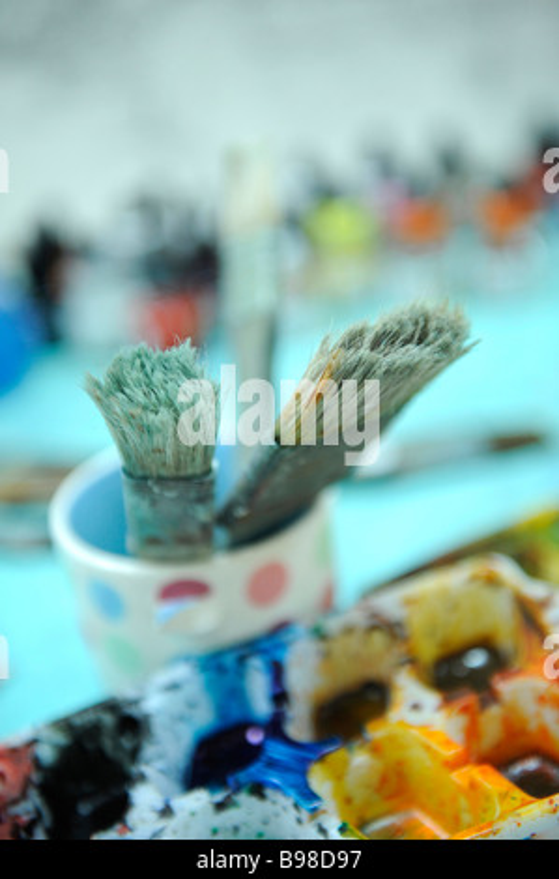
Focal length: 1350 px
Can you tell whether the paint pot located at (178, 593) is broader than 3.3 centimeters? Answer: Yes
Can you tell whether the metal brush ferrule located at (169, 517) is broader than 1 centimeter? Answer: Yes
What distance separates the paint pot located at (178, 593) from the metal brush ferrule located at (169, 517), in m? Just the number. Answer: 0.037
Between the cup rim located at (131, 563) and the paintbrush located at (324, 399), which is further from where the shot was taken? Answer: cup rim
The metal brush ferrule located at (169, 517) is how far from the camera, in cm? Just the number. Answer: 36.5
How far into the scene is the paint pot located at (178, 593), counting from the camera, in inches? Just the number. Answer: 15.5
